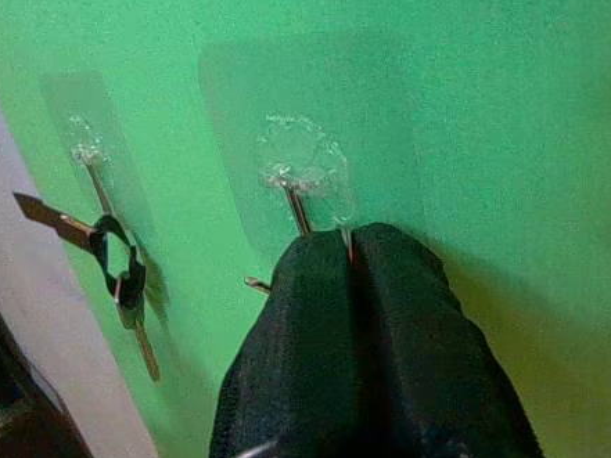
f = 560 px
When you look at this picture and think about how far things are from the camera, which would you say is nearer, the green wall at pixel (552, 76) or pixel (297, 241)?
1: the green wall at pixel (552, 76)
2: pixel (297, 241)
1: the green wall at pixel (552, 76)
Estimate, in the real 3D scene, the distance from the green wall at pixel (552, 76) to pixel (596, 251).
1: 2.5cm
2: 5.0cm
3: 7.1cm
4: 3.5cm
1: 2.5cm
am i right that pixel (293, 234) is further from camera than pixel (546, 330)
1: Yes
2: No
1: Yes
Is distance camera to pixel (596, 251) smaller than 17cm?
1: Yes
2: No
1: Yes
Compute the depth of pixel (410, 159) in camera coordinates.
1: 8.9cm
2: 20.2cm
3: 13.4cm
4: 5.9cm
1: 8.9cm
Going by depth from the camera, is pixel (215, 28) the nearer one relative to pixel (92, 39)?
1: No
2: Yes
2: Yes
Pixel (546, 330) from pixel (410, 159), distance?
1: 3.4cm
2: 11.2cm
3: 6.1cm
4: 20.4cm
1: 3.4cm
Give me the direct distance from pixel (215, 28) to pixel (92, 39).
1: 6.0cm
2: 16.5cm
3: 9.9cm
1: 6.0cm
